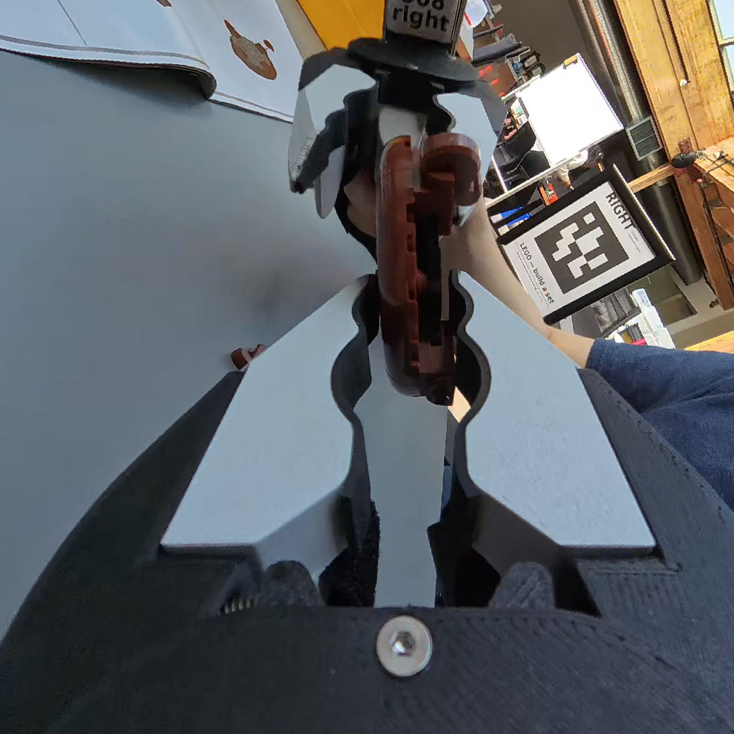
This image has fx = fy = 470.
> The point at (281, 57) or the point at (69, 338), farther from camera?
point at (281, 57)
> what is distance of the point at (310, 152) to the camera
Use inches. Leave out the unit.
6.5
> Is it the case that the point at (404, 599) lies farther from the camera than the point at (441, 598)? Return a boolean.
False
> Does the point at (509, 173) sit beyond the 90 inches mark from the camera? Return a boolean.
True
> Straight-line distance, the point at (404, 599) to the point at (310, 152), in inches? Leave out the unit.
10.1
